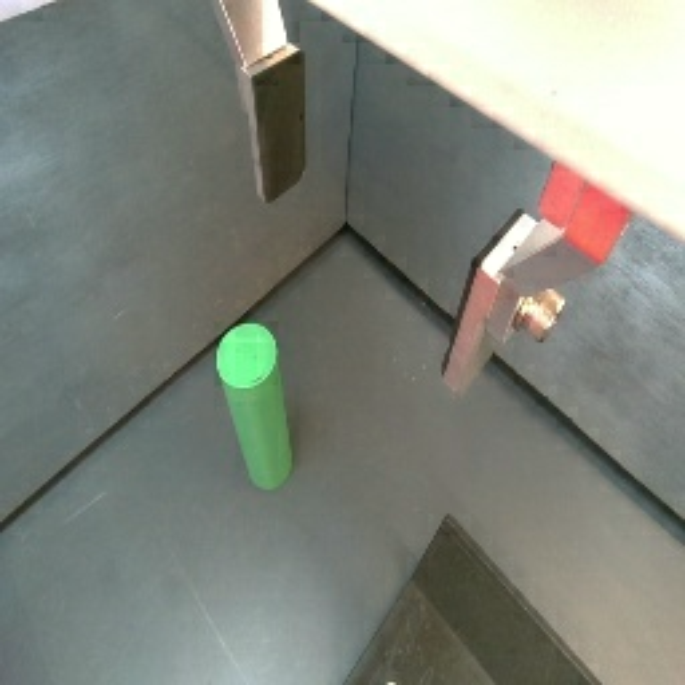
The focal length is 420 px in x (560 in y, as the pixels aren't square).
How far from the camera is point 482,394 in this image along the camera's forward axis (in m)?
0.33

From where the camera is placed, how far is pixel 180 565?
0.892ft

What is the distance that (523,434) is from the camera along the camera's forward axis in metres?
0.31

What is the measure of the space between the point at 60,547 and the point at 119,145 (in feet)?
0.70

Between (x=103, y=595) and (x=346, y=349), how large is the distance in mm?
215

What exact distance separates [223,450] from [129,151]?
7.11 inches

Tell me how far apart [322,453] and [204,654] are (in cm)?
12.1

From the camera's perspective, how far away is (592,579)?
267 mm

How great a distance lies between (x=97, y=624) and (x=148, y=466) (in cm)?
8.0

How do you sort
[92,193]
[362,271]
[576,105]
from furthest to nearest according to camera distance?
1. [362,271]
2. [92,193]
3. [576,105]

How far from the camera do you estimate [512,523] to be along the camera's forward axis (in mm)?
284

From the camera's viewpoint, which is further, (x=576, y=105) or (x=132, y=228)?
(x=132, y=228)

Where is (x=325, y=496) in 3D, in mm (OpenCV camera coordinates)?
(-6, 79, 294)

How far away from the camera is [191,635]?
0.25 metres

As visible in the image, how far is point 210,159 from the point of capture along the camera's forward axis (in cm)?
33.6

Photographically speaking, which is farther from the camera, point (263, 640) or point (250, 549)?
point (250, 549)

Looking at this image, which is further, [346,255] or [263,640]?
[346,255]

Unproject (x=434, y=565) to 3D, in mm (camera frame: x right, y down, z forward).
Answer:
(61, 100, 252)

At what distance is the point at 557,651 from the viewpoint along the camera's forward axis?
21.7cm

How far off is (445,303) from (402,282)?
0.150 ft

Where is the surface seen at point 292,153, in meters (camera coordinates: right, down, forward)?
(-0.014, -0.048, 0.139)

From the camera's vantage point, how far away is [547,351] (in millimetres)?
317

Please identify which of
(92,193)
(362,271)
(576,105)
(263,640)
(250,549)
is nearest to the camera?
(576,105)
